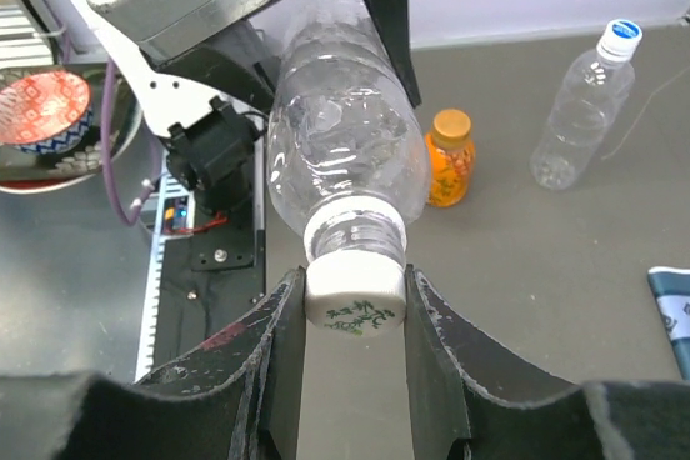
Q: If a grasp were aimed at the exact centre of this view, on which side of the squat orange bottle near (x=453, y=154) would the gripper close, right or left?
A: Left
Q: If a sheet slid horizontally across the camera's lens and covered the white cap near (x=623, y=35) before the squat orange bottle near (x=453, y=154), which side did it come in from, right or left?
A: Right
